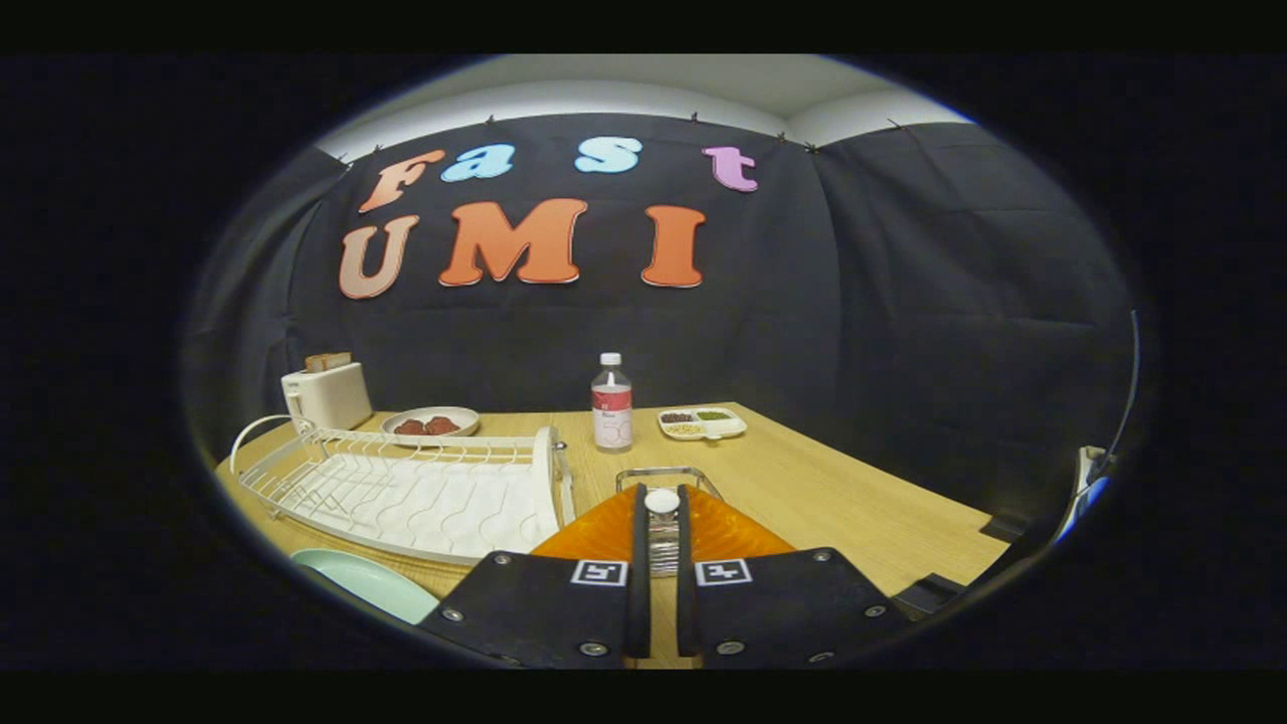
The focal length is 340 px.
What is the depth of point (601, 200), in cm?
63.0
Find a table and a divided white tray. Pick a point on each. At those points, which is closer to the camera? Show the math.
Table: at (855, 503), depth ≈ 32.1 cm
Divided white tray: at (702, 422), depth ≈ 57.5 cm
Comparison: 32.1 < 57.5
Closer: table
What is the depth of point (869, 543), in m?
0.243
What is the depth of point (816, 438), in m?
0.802
